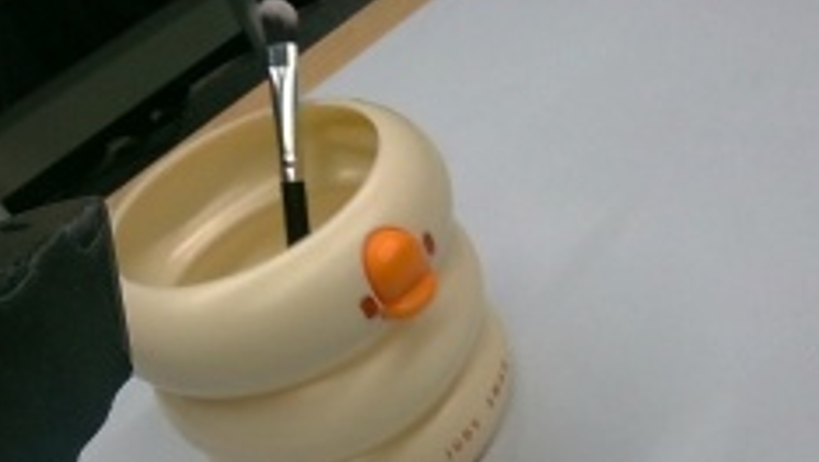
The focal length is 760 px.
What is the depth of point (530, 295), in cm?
28.0
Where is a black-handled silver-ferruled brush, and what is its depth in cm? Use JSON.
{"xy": [285, 134], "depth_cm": 22.4}
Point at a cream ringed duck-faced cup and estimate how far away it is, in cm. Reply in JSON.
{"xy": [313, 351], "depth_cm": 17.5}
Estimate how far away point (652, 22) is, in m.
0.407
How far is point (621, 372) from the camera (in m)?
0.241
